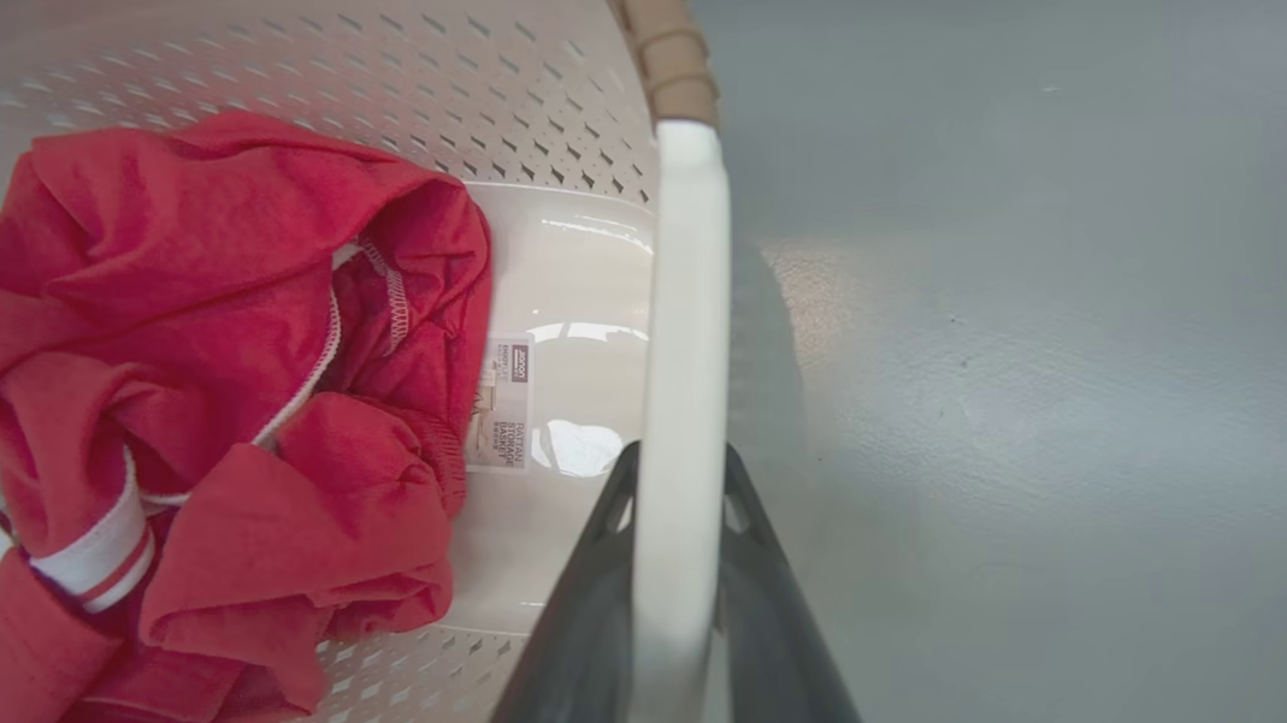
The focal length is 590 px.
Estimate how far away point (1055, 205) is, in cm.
21.1
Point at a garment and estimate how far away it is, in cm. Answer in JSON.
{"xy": [225, 298], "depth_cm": 17.6}
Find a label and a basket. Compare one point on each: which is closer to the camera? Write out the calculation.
Label: at (499, 419), depth ~ 22.3 cm
Basket: at (455, 82), depth ~ 16.5 cm
Comparison: 16.5 < 22.3
Closer: basket
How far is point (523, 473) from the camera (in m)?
0.223
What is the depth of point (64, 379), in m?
0.145
